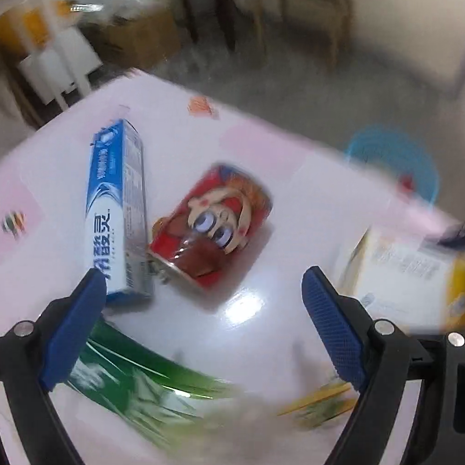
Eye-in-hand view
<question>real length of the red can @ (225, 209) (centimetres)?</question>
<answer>8.8</answer>
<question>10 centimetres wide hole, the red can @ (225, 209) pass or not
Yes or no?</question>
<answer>Yes.</answer>
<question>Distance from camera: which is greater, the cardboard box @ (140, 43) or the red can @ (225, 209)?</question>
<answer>cardboard box</answer>
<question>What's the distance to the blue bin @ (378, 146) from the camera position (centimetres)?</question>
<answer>63.9</answer>
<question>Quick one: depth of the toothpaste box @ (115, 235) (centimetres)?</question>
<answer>22.9</answer>
